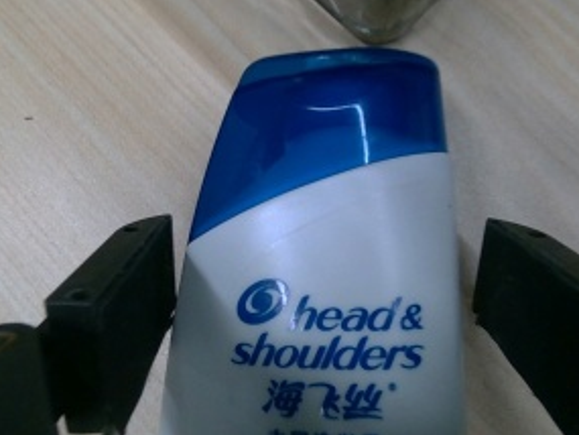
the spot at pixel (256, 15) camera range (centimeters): 11.9
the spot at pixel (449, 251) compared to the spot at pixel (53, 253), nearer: spot at pixel (449, 251)
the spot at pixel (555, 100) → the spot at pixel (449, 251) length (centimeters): 6.2
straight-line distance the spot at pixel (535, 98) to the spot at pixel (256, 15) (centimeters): 7.6
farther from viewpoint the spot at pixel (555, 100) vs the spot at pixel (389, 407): spot at pixel (555, 100)
